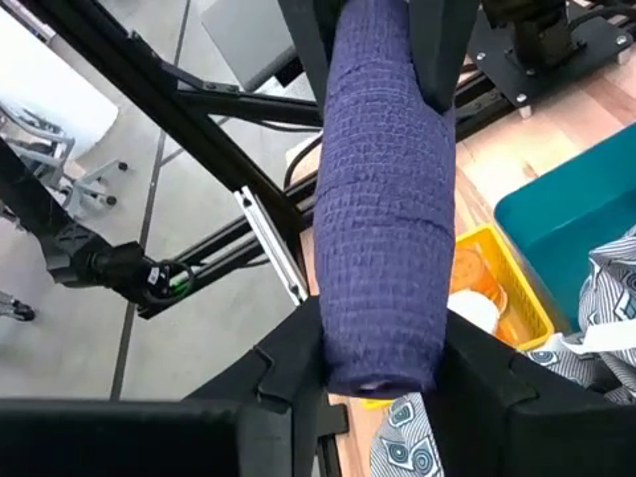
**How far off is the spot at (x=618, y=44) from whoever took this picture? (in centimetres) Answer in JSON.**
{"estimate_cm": 42.7}

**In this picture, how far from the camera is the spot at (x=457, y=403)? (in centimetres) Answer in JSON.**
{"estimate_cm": 7.5}

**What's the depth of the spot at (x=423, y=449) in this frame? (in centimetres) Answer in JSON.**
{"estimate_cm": 22.7}

